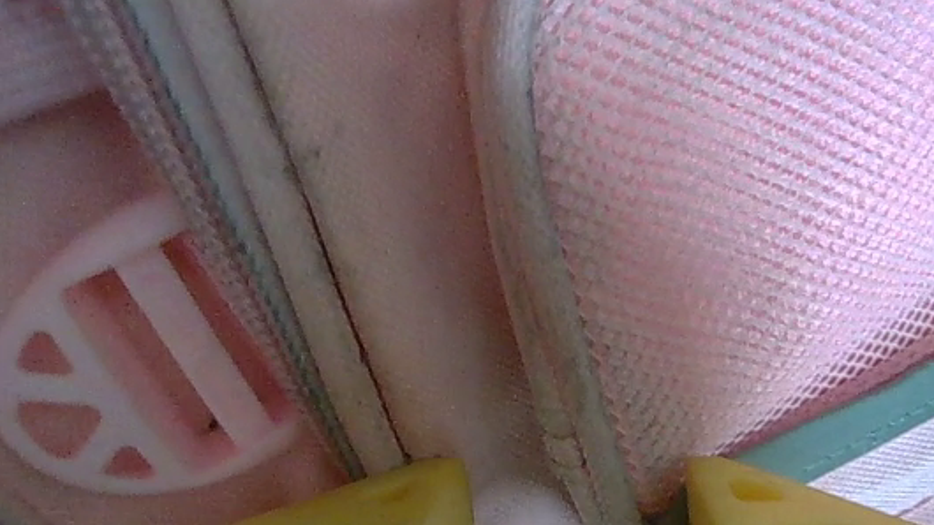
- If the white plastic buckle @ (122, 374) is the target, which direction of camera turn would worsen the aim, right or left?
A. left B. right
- B.
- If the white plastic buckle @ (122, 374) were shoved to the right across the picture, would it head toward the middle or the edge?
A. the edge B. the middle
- B.
